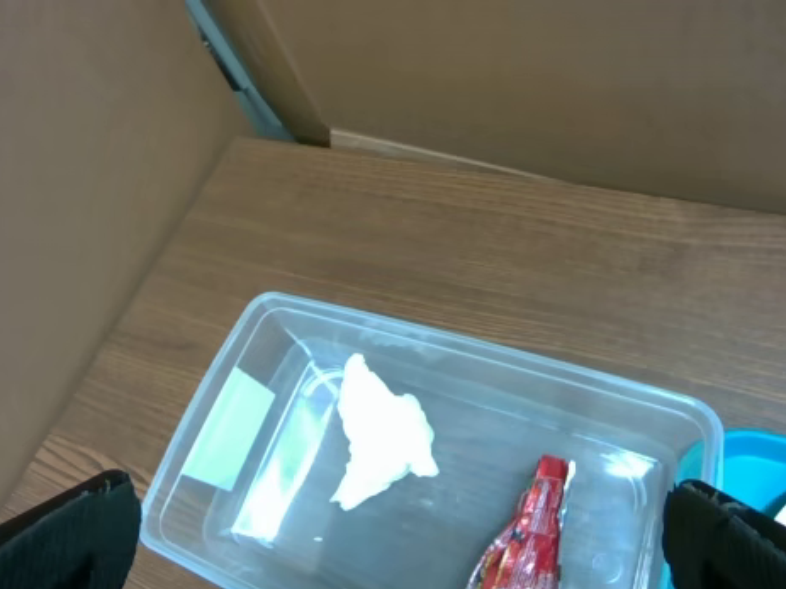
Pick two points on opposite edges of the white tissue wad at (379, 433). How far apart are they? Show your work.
Real size: about 6.4 cm
Opposite edges: (344, 431), (433, 437)
Apparent size = sqrt((433 - 344)^2 + (437 - 431)^2) = 89 px
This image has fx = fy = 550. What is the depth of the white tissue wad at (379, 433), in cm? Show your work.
Distance from the camera = focal length * real size / apparent size = 550 * 6.4 / 89 = 39.6 cm
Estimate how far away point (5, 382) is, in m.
0.49
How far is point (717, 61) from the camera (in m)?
0.37
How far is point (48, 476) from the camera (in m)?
0.50
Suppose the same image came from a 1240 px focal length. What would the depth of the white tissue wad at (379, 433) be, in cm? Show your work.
Distance from the camera = focal length * real size / apparent size = 1240 * 6.4 / 89 = 89.2 cm
